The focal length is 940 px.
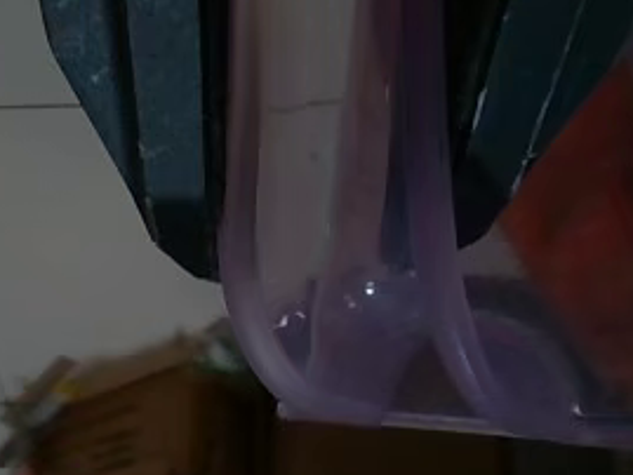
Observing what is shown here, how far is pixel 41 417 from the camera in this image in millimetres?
1159

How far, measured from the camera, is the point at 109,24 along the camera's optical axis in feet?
0.23

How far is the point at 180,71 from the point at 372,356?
0.04 meters

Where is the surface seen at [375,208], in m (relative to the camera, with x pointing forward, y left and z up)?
(0.087, -0.005, 0.002)

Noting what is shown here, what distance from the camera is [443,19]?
0.08 metres

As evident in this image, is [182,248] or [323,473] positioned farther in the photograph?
[323,473]

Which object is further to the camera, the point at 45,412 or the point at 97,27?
the point at 45,412

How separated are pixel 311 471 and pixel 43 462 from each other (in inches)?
16.14

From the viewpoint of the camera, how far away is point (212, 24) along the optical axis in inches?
2.89

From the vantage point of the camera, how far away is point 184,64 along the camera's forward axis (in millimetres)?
73

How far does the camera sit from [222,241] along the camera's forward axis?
3.40 inches

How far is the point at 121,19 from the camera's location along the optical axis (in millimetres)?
70

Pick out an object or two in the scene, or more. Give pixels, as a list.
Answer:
- carrot (584, 193)

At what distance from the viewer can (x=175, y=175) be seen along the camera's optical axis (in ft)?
0.26

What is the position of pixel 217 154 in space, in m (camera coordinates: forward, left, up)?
(0.081, 0.008, 0.007)

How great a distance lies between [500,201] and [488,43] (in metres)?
0.01

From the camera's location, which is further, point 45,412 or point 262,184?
point 45,412
